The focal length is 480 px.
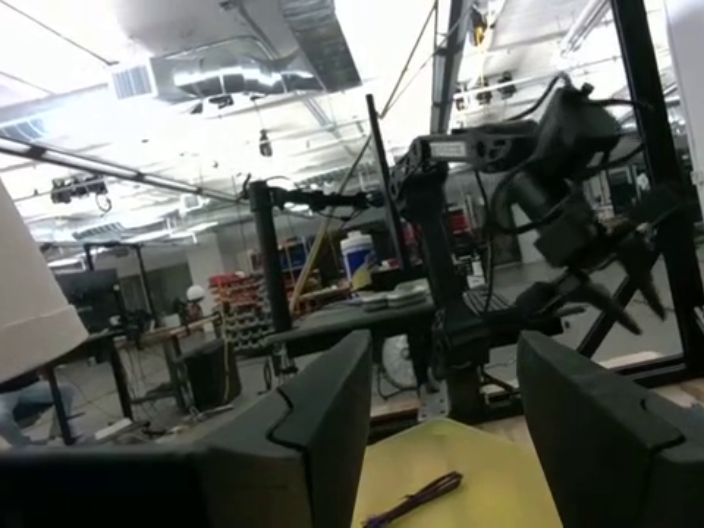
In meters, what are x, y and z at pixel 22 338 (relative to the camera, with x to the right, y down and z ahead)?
(-0.107, 0.024, 0.166)

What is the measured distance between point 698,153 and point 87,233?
17.836 feet

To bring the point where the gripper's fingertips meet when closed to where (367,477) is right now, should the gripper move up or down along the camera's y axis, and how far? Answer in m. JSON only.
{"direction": "down", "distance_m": 0.219}

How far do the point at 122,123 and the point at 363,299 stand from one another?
3804 mm

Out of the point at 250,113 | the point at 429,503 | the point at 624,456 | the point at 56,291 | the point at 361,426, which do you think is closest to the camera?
the point at 624,456

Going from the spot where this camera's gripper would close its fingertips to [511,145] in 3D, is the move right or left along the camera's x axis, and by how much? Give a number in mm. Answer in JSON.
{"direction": "right", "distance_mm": 154}

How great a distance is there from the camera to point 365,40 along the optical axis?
141.99 inches

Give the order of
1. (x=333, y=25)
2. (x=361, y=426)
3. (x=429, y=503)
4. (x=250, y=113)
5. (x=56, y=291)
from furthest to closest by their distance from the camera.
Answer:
(x=250, y=113) > (x=333, y=25) > (x=429, y=503) > (x=56, y=291) > (x=361, y=426)

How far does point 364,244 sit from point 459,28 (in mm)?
2312

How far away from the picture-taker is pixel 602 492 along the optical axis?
0.217 feet

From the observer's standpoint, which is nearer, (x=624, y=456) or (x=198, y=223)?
(x=624, y=456)

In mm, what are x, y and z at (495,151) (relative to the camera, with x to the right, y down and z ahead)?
(165, -129, 533)

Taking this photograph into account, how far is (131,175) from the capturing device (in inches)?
191.36

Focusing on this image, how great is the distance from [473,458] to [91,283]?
369.5 centimetres

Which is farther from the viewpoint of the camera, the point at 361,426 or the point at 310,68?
the point at 310,68

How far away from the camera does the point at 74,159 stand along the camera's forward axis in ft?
14.560

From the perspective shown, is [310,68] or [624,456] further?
[310,68]

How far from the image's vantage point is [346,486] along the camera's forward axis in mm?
80

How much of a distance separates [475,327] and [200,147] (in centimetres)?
481.7

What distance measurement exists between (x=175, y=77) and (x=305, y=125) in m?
1.542

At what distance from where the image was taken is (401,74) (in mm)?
4112

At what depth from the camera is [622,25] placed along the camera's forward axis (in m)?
0.663

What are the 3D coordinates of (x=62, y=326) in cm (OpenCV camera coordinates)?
(-10.9, 2.4, 19.0)

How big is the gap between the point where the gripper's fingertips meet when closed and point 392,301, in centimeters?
113.5

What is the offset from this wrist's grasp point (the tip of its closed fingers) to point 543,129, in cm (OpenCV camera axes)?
(17.0, -15.5, 35.2)

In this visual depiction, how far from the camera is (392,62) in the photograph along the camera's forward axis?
154.66 inches

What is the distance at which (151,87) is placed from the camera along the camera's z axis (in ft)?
12.180
